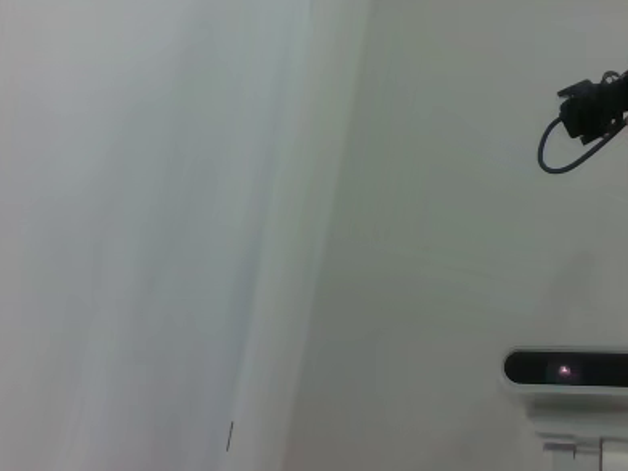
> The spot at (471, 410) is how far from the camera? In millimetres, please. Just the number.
1715
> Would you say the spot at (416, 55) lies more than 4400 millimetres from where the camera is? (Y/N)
N.
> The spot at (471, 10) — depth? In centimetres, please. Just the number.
182.2
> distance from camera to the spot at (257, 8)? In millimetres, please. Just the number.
1211
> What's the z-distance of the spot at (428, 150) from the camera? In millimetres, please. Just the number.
1796
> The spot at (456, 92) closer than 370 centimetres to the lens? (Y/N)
Y.
